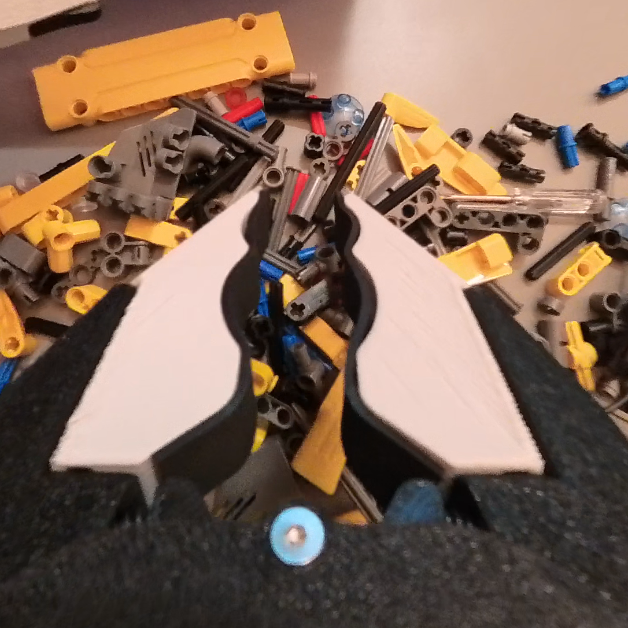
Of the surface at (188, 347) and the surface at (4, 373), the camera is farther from the surface at (4, 373).
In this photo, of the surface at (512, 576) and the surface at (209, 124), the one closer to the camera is the surface at (512, 576).
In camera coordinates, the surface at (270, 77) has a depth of 16 cm.
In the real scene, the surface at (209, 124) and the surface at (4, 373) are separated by 10 cm, point to point.
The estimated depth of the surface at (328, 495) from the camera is 16 cm.
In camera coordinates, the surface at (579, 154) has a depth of 17 cm.
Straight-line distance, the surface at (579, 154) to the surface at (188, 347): 17 cm.
